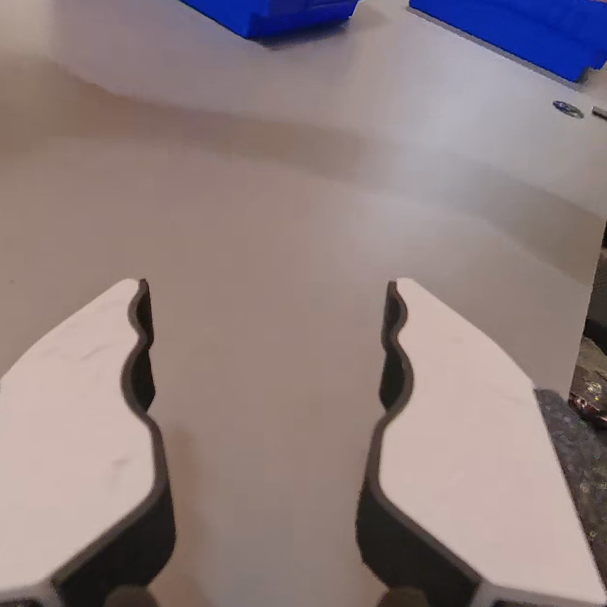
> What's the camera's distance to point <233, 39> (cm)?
Roughly 46 centimetres.
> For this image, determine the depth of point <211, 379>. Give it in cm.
Somewhere near 21 centimetres.
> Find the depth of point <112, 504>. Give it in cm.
Somewhere near 7 centimetres.
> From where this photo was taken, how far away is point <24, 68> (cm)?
Approximately 33 centimetres.
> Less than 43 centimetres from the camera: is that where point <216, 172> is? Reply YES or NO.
YES
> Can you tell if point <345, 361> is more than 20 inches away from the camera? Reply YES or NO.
NO
